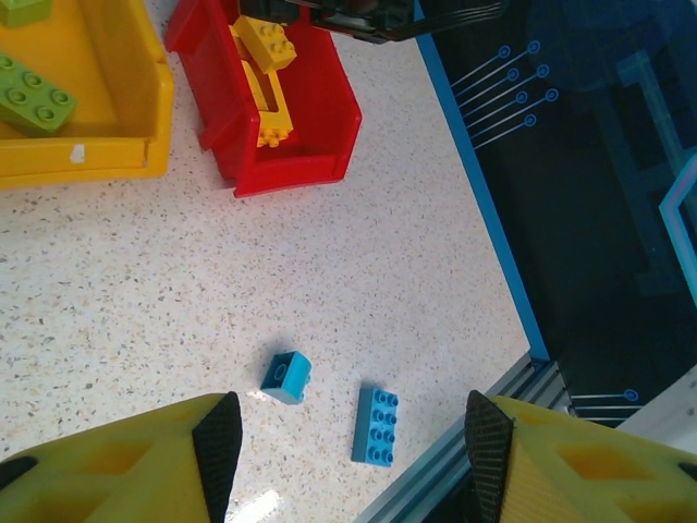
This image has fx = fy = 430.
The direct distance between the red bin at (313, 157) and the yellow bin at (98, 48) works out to 17.7 centimeters.
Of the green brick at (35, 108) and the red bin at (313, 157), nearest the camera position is the green brick.
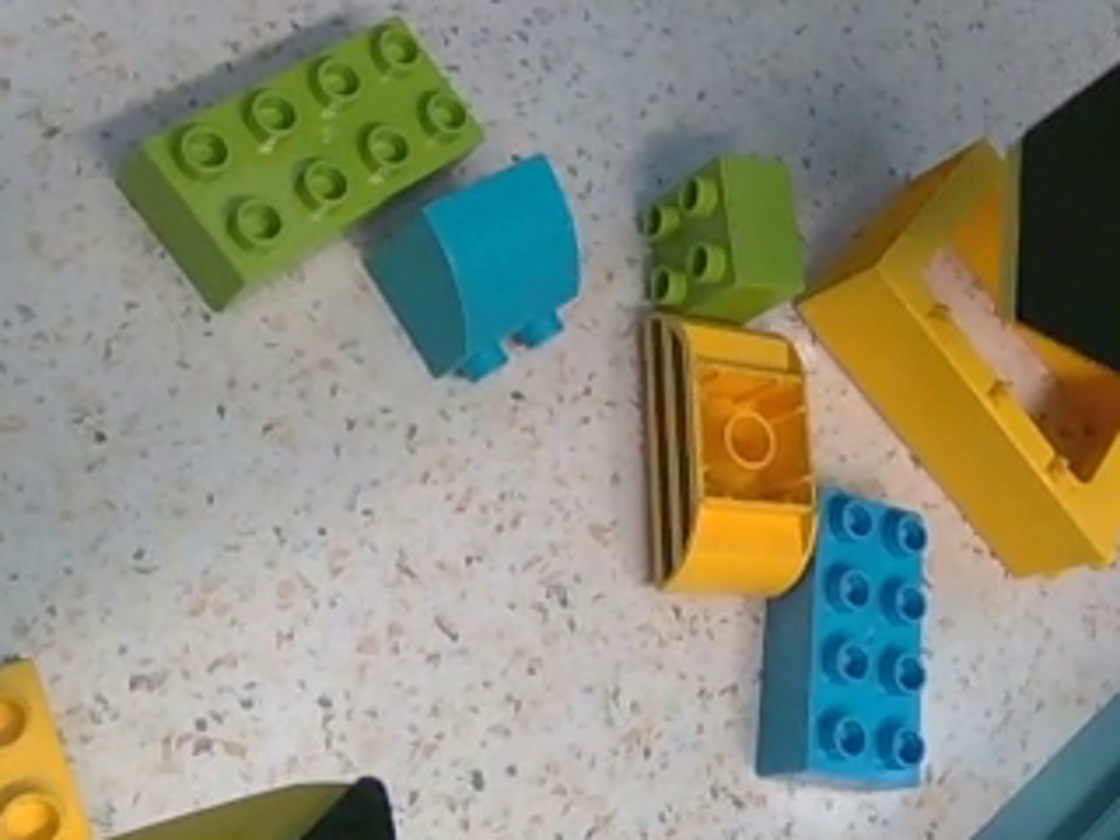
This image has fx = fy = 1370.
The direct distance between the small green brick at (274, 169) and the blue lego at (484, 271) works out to 4.3 centimeters.
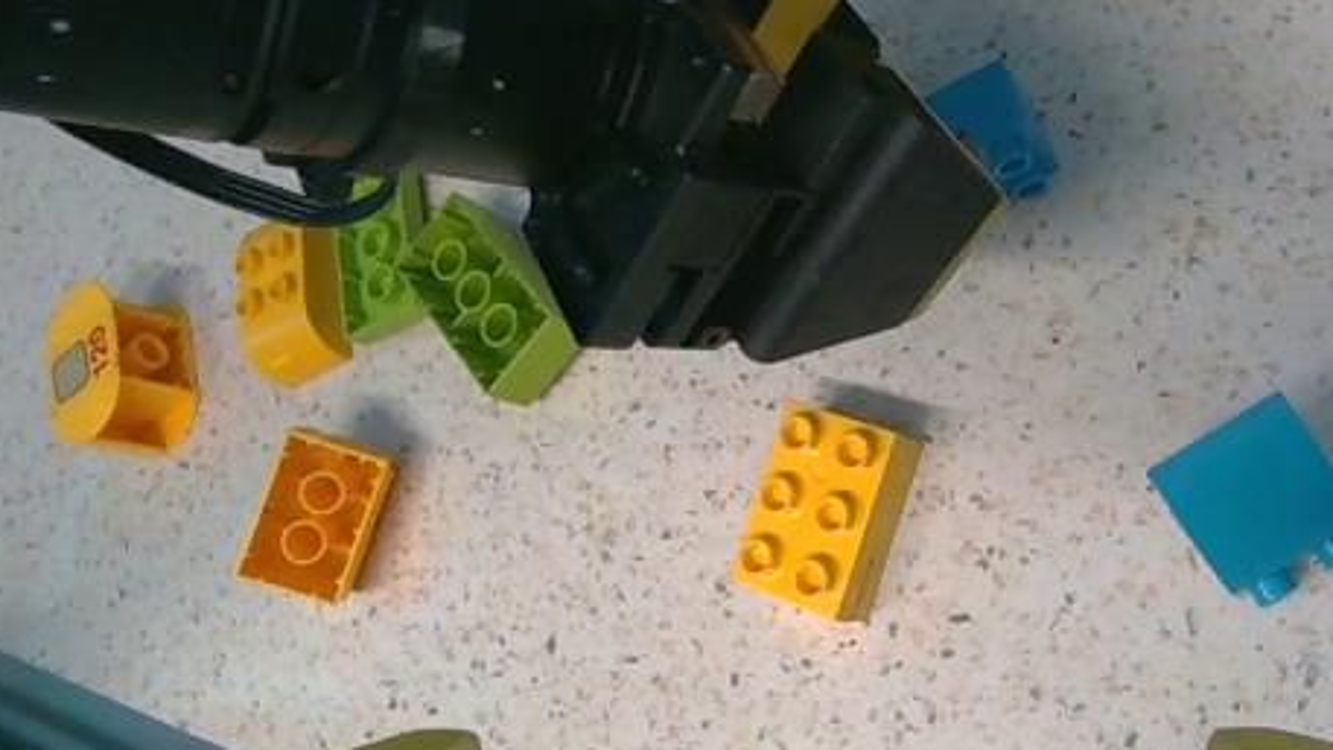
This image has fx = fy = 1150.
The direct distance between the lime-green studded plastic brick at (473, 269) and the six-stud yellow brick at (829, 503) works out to 14.5 centimeters.
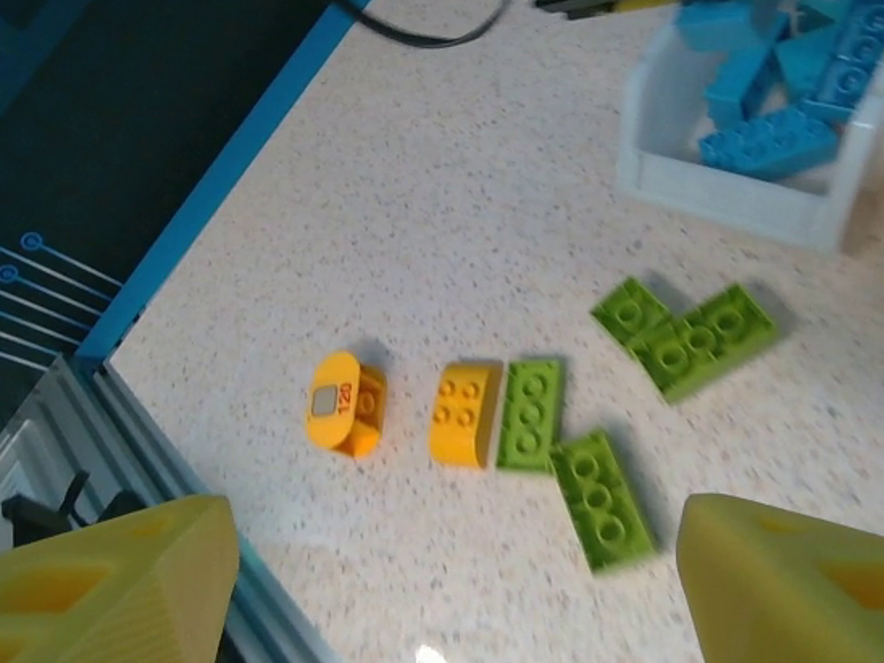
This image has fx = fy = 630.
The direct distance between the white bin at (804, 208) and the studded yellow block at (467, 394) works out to 19.9 centimeters.
